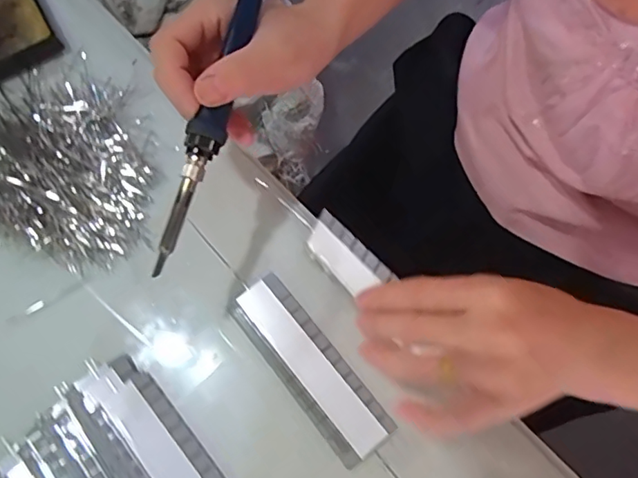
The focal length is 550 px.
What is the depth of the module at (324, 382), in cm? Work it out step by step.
Endpoints: (250, 286), (374, 451)
Real span ≈ 13.2 cm
Span in the image = √((374 - 250)² + (451 - 286)²) = 206 px
Distance from the camera = focal length · real span / span in the image = 550 · 13.2 / 206 = 35.2 cm
